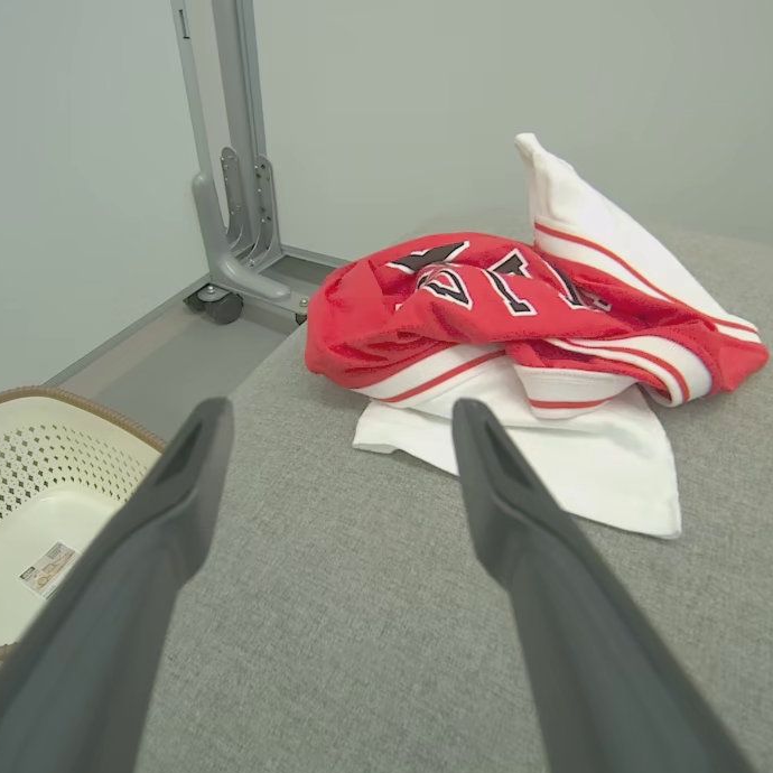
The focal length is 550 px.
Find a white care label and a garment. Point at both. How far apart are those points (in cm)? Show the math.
White care label: pixel (44, 575), depth ≈ 62.4 cm
Garment: pixel (467, 315), depth ≈ 24.5 cm
Difference across the image ≈ 45.9 cm
Depth difference = 62.4 - 24.5 = 37.9 cm
Straight-line distance = √(difference across the image² + depth difference²) = √(45.9² + 37.9²) = 59.5 cm
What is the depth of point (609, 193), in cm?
70.0
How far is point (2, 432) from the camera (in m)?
0.617
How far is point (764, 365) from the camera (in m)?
0.276
